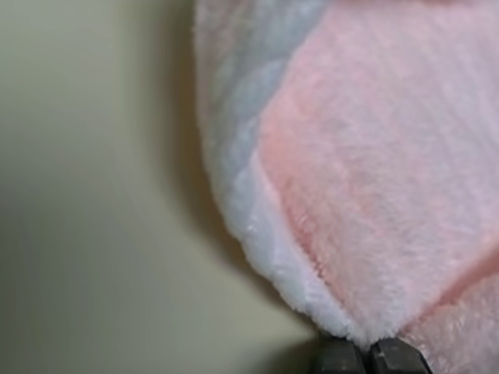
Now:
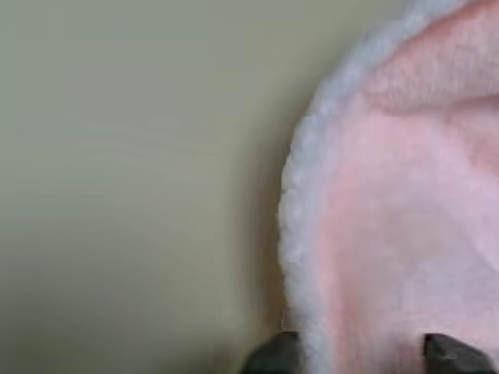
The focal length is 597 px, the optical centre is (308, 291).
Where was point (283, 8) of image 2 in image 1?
out of view
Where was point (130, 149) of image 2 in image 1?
out of view
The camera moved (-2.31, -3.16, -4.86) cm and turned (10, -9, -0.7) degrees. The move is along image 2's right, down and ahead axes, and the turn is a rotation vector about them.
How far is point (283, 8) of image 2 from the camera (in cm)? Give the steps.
In image 1: out of view, so can't triangulate
Depth by eye: about 21.2 cm
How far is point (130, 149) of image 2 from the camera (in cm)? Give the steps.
In image 1: out of view, so can't triangulate
Depth by eye: about 16.3 cm
